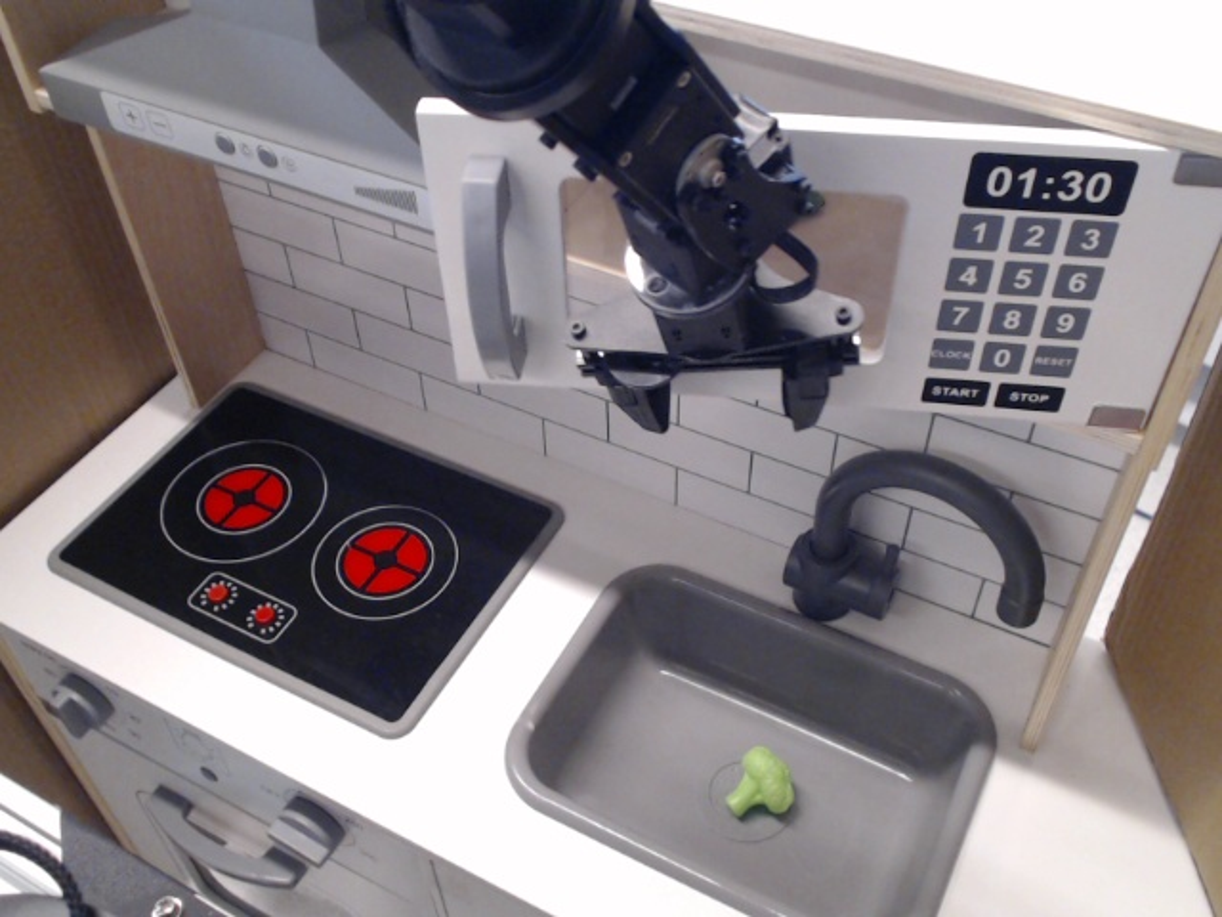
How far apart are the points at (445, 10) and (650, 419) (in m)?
0.256
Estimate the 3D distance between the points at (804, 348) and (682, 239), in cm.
9.5
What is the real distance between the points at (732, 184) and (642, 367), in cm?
12.4
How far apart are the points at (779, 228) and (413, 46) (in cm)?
14.3
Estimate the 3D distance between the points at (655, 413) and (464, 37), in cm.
24.0
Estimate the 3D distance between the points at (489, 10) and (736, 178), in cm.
11.1
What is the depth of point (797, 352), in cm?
40.6
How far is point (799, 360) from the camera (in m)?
0.405
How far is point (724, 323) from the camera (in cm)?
37.7
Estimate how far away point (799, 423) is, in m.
0.444
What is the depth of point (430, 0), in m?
0.198
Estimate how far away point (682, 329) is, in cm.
38.2
